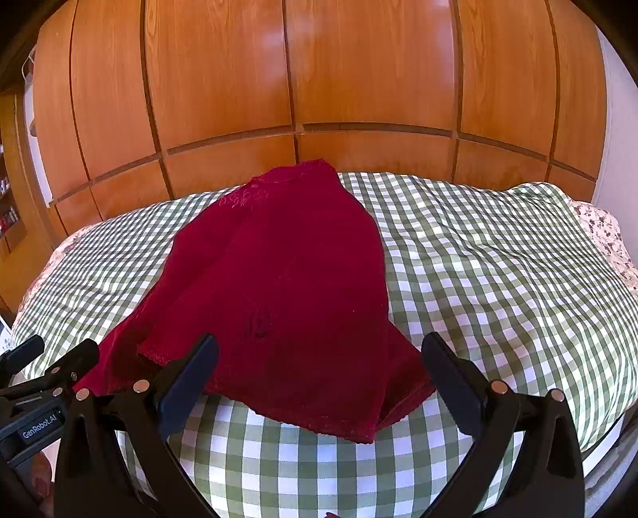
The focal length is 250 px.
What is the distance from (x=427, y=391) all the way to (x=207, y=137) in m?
0.653

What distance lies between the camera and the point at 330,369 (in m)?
0.193

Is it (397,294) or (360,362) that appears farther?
(397,294)

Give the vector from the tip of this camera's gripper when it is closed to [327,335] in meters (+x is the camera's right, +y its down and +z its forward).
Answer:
(0.010, 0.028, 0.089)

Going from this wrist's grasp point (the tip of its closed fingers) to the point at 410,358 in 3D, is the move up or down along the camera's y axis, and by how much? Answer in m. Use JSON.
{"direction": "down", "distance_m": 0.051}

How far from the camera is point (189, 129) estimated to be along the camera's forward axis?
1.600 ft

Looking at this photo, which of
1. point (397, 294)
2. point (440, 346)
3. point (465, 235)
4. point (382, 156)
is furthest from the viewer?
point (382, 156)

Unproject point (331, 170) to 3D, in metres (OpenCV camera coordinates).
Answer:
(0.034, -0.206, 0.505)

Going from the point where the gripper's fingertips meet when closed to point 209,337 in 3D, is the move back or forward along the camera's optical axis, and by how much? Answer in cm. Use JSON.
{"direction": "back", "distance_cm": 3.0}

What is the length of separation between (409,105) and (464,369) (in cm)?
54.9

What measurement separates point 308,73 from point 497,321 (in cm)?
55.5

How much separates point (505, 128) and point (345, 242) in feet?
1.792

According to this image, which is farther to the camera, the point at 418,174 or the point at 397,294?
the point at 418,174

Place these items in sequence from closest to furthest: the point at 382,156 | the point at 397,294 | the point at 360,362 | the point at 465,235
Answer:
the point at 360,362 → the point at 397,294 → the point at 465,235 → the point at 382,156

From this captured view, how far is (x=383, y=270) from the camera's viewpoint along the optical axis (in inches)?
11.43

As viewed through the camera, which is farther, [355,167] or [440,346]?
[355,167]

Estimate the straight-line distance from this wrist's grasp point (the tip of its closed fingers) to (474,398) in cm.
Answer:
8.7

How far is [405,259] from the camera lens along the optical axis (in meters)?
0.328

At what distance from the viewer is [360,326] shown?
8.92 inches

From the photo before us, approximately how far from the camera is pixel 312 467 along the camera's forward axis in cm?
15.1

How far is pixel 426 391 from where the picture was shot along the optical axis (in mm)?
181

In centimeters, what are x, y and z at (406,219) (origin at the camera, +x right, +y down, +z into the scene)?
(15.5, -7.8, 39.8)

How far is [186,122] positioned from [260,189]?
30.1 centimetres

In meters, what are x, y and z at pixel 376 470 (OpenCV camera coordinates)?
(0.049, 0.167, 0.144)

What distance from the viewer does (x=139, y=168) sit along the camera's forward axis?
551 millimetres

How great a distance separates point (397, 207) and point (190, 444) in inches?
18.32

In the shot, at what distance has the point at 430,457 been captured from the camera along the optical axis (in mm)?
143
